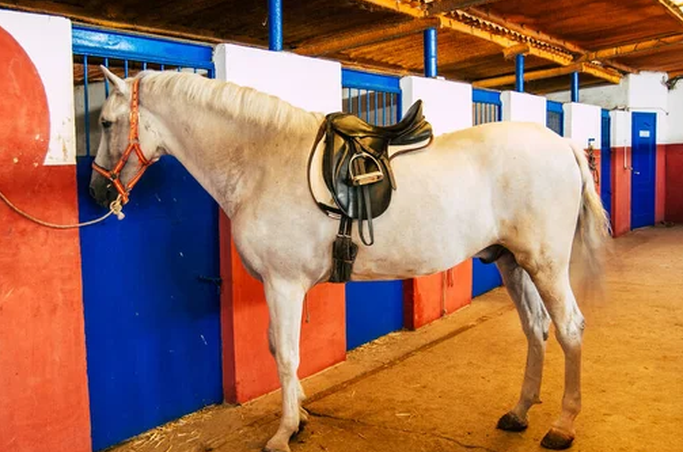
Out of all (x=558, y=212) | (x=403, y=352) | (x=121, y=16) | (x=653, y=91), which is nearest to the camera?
(x=558, y=212)

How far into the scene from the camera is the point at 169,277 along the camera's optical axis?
295 cm

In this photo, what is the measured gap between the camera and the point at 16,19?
2104 millimetres

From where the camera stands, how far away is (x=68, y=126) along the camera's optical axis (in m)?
2.29

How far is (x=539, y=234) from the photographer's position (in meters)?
2.61

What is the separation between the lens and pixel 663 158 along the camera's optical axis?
11.0m

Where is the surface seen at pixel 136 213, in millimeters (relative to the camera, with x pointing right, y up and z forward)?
(-1049, 63, 2785)

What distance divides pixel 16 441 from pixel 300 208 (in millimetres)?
1493

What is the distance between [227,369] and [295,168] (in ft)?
4.55

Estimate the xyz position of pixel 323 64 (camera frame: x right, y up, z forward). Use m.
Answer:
(-0.12, 1.04, 3.55)

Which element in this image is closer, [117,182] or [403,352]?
[117,182]

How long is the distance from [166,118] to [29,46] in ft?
1.96

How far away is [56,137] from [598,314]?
14.1 feet

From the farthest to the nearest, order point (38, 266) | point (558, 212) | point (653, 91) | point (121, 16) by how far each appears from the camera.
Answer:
1. point (653, 91)
2. point (121, 16)
3. point (558, 212)
4. point (38, 266)

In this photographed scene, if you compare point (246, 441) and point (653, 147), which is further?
point (653, 147)

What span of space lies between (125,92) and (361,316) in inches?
98.6

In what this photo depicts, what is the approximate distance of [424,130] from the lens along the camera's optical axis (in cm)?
264

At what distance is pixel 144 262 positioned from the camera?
111 inches

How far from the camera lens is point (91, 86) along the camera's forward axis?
5.93m

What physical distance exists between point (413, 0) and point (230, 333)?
10.6 feet

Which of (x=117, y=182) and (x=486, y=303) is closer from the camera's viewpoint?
(x=117, y=182)

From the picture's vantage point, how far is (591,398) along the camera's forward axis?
3.17m

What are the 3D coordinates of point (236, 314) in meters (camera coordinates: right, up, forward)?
(-0.60, -0.50, 3.14)
